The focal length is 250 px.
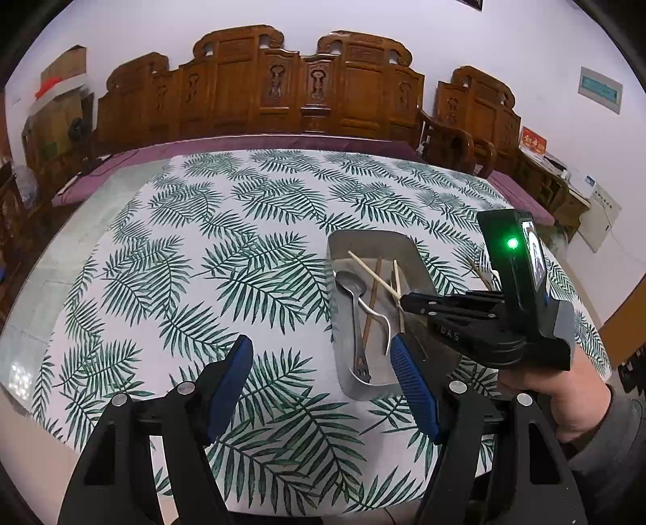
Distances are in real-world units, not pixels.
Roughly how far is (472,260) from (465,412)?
41.9cm

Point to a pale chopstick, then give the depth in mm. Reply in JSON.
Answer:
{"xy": [374, 274], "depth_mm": 334}

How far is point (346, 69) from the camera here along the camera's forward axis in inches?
39.28

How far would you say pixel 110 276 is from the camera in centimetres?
30.2

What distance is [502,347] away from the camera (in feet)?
0.410

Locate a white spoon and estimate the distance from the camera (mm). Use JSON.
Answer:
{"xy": [387, 325], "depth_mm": 293}

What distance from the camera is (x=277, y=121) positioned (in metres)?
1.141

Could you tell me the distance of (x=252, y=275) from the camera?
13.20 inches

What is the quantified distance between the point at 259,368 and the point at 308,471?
12.1 cm

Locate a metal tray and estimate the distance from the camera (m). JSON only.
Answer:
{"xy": [416, 259], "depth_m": 0.322}

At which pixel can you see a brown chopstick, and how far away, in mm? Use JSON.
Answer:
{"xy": [374, 299], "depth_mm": 319}

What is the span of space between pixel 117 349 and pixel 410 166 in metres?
0.827

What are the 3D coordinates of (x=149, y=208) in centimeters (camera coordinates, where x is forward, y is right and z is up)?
(43.3, -37.8, 14.4)

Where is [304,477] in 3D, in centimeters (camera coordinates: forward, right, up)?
(17.2, -1.7, -18.7)

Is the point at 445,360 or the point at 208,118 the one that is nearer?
the point at 445,360

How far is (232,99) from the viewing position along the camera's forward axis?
1045mm

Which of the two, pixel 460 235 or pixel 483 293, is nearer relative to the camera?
pixel 483 293

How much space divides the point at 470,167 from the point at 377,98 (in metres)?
0.688

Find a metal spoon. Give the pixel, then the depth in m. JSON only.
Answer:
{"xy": [352, 289], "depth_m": 0.329}

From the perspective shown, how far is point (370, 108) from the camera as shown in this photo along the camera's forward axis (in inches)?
44.34

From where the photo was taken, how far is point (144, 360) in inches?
8.97

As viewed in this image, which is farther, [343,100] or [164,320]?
[343,100]
